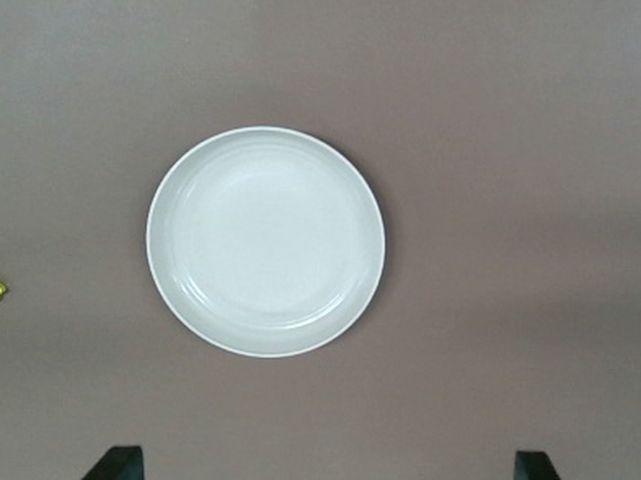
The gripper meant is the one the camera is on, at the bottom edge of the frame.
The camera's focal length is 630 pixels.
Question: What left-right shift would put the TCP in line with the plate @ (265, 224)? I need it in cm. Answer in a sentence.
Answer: For the fingers to line up with the plate @ (265, 224), the hand should shift 8.1 centimetres to the left.

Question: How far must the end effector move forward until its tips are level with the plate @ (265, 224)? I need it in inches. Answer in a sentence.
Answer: Moving straight along its axis, the tool tip reaches the level of the plate @ (265, 224) after 15.1 inches.

